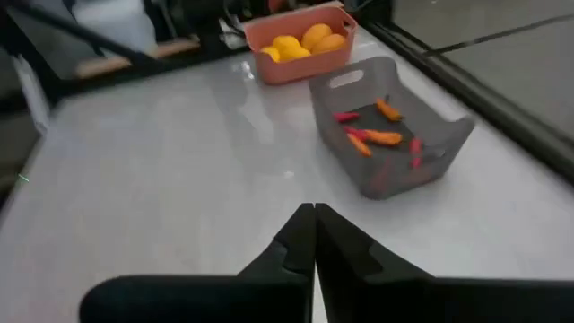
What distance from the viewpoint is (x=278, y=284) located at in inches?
1.37

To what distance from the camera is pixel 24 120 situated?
1.999 feet

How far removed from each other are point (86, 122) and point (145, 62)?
0.614ft

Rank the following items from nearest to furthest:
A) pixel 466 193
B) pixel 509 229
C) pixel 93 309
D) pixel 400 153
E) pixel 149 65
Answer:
pixel 93 309 → pixel 509 229 → pixel 466 193 → pixel 400 153 → pixel 149 65

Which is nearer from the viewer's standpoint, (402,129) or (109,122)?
(402,129)

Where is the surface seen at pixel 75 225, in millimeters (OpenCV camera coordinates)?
(-290, 86, 396)

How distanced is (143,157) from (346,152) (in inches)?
13.01

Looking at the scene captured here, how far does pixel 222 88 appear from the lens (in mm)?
596

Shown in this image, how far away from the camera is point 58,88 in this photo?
0.647 m

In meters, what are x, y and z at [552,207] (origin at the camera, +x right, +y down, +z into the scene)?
(0.302, 0.051, 0.330)

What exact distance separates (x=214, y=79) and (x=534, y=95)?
5.745 feet

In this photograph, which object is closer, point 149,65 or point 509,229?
point 509,229

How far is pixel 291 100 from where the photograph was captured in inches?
21.10

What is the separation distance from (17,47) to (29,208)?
36.6 cm

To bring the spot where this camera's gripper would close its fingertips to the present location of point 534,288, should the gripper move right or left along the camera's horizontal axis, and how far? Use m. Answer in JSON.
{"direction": "right", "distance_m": 0.020}

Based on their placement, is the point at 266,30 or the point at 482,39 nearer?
the point at 266,30

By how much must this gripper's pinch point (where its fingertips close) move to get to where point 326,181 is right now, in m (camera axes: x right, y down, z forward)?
(0.043, 0.007, 0.288)

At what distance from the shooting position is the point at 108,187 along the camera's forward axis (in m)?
0.439

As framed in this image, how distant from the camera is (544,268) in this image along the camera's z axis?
28.8 cm

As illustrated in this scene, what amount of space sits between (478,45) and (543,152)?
2040mm

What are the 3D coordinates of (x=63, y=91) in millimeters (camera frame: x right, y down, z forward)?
(-507, -163, 653)

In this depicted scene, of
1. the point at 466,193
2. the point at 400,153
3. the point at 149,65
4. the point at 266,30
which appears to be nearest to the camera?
the point at 466,193

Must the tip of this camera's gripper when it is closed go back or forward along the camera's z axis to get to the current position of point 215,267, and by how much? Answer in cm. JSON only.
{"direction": "forward", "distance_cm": 22.2}

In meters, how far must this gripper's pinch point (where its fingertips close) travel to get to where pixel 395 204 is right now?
0.281

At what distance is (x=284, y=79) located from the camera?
1.854 feet

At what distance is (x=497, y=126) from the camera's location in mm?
418

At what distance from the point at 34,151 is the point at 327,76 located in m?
0.540
